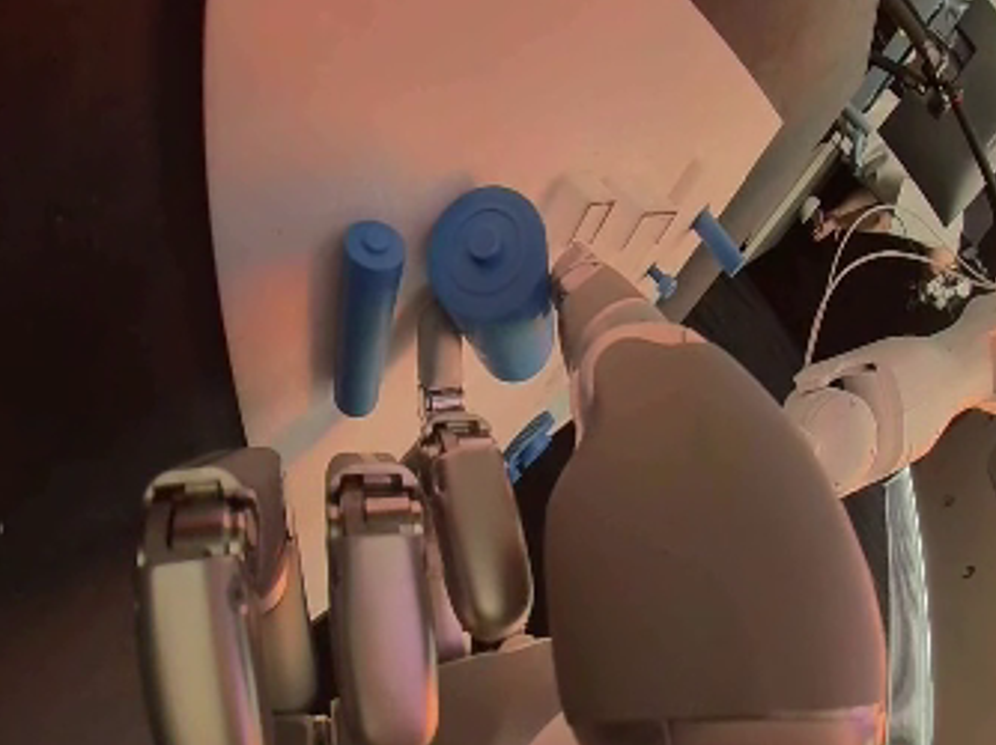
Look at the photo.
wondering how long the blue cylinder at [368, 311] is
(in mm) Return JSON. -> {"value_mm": 47}
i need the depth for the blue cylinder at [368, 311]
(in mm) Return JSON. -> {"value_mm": 86}
